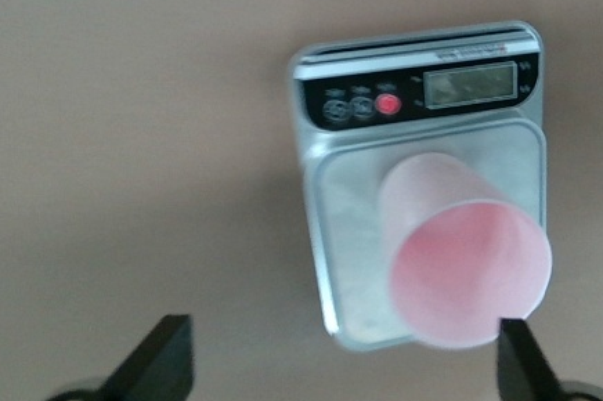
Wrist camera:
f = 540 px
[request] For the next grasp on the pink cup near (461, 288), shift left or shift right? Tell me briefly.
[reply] My answer: right.
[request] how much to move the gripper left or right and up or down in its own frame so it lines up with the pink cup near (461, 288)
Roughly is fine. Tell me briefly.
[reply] Move 2 inches right and 1 inch down.
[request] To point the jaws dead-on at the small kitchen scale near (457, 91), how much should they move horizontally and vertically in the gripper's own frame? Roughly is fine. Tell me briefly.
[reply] Move the gripper 2 inches right and 3 inches up.
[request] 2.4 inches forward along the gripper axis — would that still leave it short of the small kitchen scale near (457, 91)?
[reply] Yes.
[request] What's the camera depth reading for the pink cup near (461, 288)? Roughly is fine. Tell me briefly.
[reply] Approximately 10 inches.
